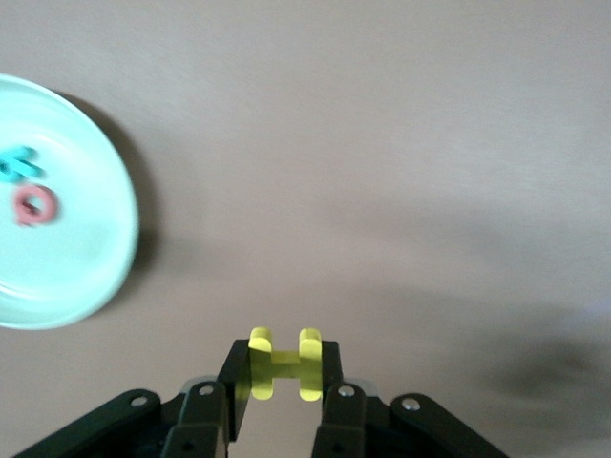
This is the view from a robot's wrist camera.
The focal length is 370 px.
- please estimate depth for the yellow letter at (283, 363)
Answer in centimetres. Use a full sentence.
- From the viewpoint of this photo, the yellow letter at (283, 363) is 15.1 cm away.
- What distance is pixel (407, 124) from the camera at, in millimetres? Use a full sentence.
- The camera sees pixel (407, 124) at a depth of 295 mm.
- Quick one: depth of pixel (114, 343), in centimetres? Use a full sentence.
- Relative to the camera, pixel (114, 343) sits at a depth of 33.8 cm.
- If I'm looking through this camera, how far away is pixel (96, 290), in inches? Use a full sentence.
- The range from the camera to pixel (96, 290) is 12.0 in.
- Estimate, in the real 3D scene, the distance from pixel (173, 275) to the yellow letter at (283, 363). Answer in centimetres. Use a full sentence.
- The estimated distance from the yellow letter at (283, 363) to pixel (173, 275) is 20.3 cm.
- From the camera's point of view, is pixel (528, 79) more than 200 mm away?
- Yes
